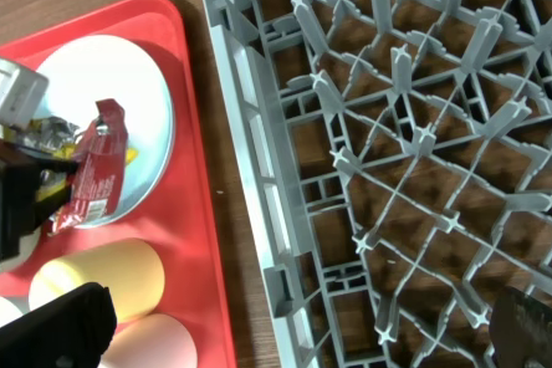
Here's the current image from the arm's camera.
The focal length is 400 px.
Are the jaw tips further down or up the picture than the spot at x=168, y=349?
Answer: Up
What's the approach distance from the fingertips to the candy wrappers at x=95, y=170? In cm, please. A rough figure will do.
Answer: Around 22 centimeters
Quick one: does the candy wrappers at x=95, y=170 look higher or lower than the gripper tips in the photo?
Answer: Higher
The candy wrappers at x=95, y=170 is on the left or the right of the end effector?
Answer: Left
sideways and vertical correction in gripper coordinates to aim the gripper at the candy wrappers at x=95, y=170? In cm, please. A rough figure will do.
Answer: Left by 17 centimeters, down by 8 centimeters
